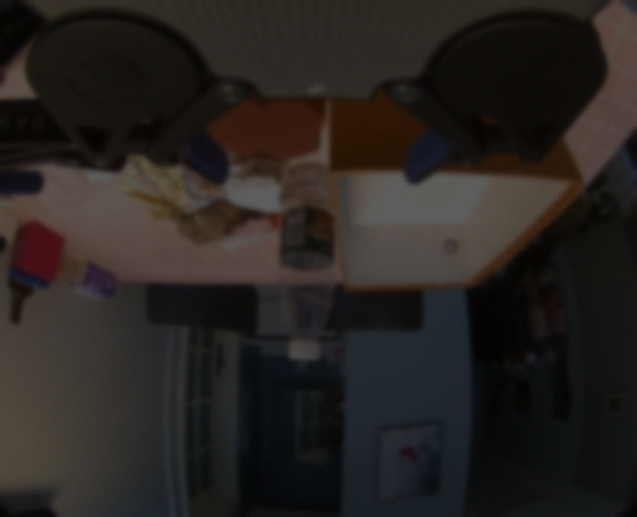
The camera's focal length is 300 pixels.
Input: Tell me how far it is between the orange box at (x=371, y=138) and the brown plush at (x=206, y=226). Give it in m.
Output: approximately 0.272 m
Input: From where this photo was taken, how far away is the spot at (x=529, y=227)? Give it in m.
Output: approximately 0.252 m
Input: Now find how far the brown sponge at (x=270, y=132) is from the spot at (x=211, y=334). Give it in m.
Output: approximately 1.898 m
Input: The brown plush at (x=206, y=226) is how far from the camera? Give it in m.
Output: approximately 0.384 m
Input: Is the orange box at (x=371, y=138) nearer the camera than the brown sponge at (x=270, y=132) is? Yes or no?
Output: yes
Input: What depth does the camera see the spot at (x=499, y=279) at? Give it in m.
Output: approximately 2.771 m
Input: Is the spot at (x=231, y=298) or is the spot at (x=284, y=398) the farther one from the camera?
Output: the spot at (x=284, y=398)
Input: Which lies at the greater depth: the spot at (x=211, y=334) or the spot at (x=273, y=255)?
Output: the spot at (x=211, y=334)
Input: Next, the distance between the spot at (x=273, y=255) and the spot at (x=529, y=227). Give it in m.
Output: approximately 0.498 m
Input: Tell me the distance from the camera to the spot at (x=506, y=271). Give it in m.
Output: approximately 2.619 m
